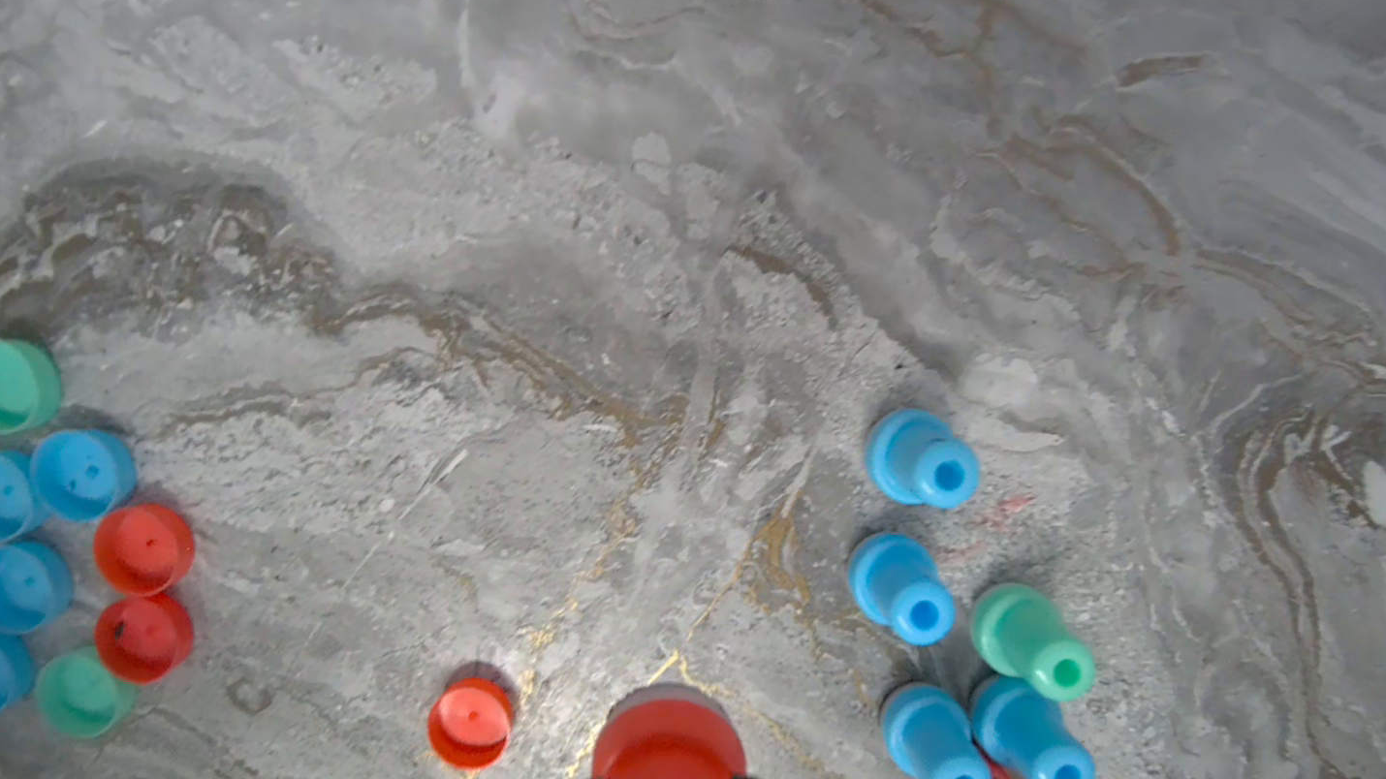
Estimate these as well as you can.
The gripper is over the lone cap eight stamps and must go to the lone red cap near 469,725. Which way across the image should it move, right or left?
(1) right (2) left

2

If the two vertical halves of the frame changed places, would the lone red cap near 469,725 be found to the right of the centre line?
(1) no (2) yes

2

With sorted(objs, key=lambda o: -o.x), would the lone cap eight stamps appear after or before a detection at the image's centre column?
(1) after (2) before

2

